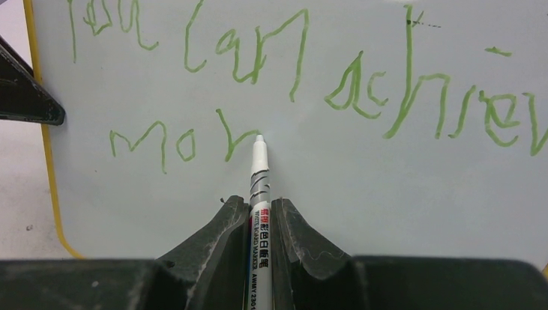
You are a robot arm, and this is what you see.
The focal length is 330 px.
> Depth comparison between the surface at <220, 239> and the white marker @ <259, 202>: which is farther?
white marker @ <259, 202>
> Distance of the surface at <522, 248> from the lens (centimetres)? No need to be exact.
17
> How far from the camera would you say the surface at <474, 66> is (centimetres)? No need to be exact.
15
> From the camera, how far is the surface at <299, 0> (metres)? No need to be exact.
0.16
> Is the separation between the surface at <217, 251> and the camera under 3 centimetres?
No.
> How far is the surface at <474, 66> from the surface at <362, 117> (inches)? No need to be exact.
2
